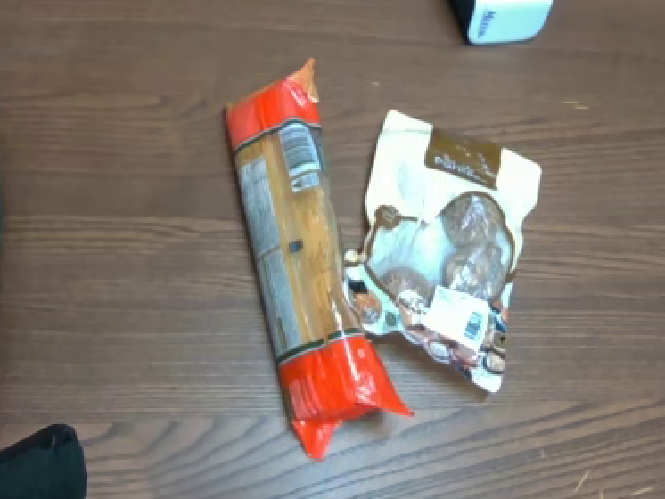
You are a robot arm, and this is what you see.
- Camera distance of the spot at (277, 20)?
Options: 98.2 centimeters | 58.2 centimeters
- 58.2 centimeters
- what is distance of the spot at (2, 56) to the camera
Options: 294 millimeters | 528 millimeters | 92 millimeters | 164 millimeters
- 528 millimeters
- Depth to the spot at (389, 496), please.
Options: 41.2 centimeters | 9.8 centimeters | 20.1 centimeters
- 41.2 centimeters
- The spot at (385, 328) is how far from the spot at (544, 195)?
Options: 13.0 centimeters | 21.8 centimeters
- 21.8 centimeters
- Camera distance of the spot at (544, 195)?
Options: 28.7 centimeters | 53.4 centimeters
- 53.4 centimeters
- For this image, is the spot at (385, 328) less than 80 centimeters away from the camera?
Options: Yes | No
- Yes
